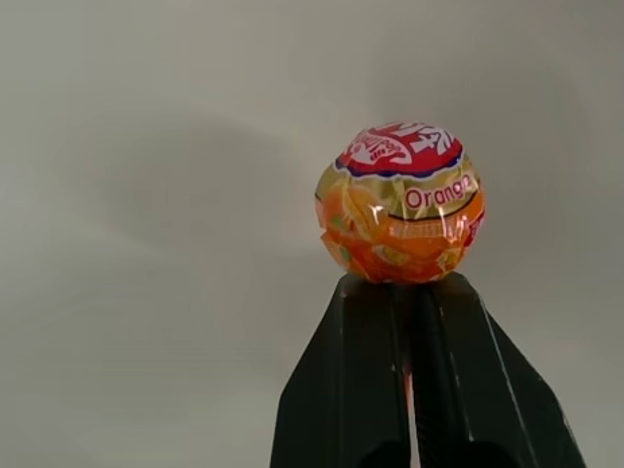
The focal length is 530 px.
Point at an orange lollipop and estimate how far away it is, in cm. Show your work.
Pixel: (400, 205)
Edge pixels: (316, 202), (484, 202)
Apparent span = 484 - 316 = 168 px
Real span ≈ 2.7 cm
Distance = focal length * real span / apparent span = 530 * 2.7 / 168 = 8.5 cm
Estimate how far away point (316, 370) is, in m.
0.068
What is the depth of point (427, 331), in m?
0.075
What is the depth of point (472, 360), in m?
0.068
